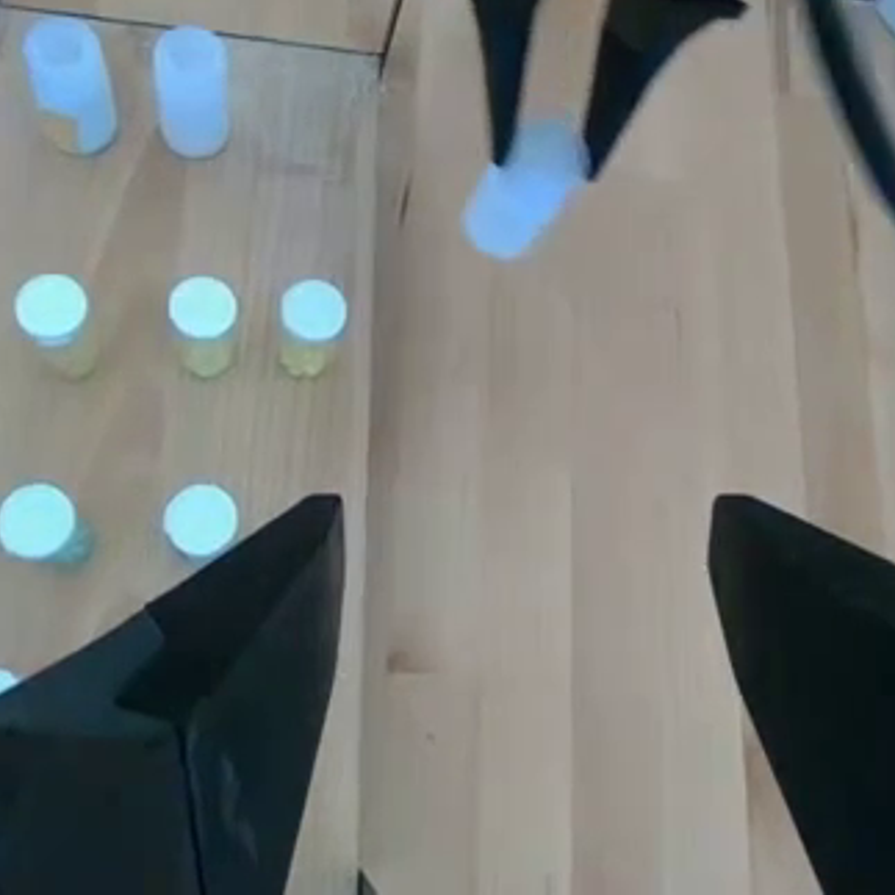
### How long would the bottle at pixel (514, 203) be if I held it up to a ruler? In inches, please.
2.4 inches

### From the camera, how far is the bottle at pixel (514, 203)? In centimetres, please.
33.9 centimetres

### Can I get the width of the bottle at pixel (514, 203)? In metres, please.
0.030 metres

